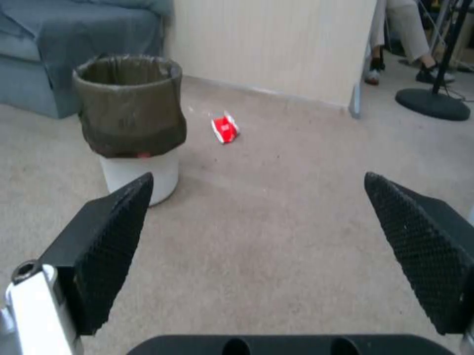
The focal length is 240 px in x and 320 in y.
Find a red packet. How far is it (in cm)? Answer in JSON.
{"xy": [224, 127], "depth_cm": 100.3}
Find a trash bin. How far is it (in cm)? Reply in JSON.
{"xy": [131, 123], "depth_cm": 53.7}
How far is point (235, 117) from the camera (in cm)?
115.5
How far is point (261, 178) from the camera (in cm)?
79.8
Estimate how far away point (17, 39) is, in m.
0.840
